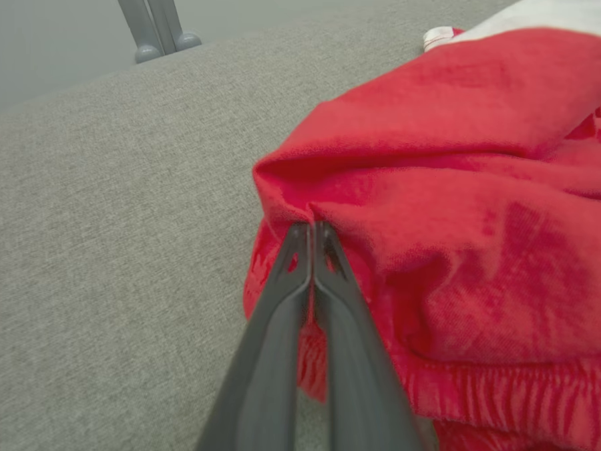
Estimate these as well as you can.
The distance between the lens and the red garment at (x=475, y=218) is 8.1 centimetres.
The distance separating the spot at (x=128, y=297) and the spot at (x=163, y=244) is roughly 2.7 centimetres.
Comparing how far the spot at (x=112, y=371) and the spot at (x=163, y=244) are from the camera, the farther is the spot at (x=163, y=244).
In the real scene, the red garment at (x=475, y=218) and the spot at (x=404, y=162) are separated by 2.6 centimetres, point to point.
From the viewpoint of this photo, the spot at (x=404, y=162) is 9.5 centimetres away.
